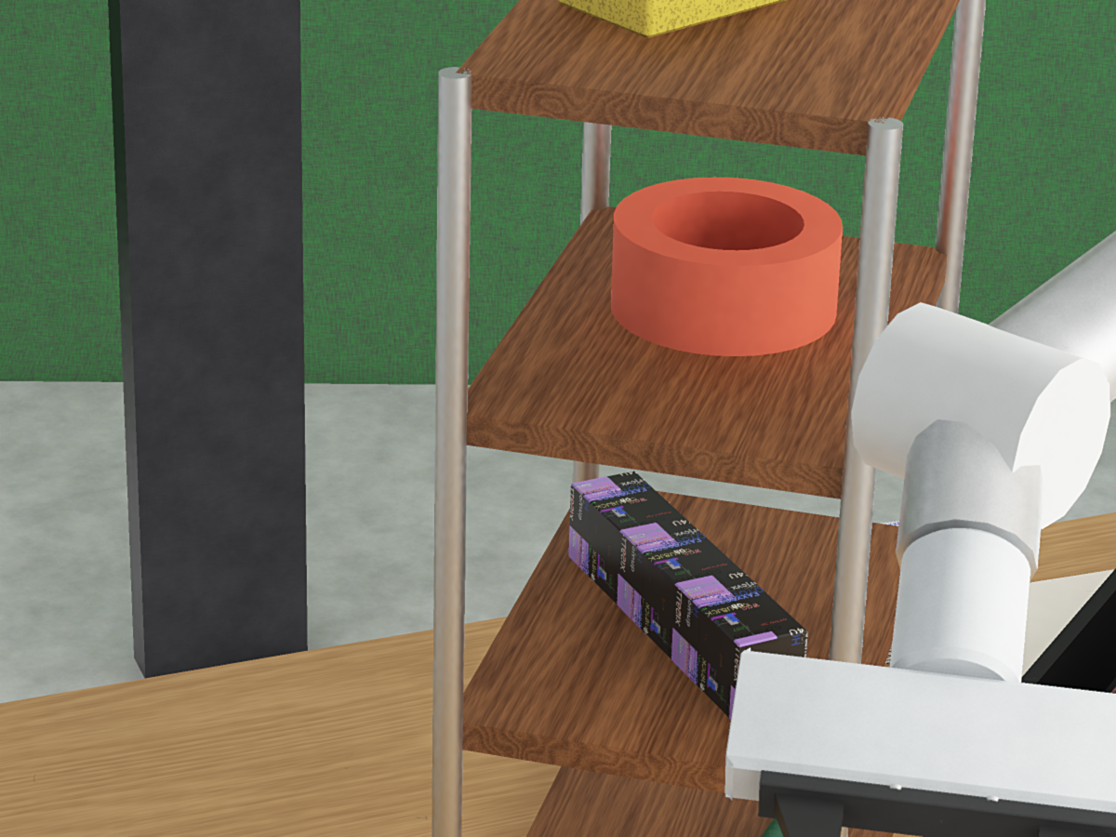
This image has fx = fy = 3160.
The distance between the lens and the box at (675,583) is 5 feet.
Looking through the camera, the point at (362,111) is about 14 feet away.
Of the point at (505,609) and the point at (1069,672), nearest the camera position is the point at (1069,672).
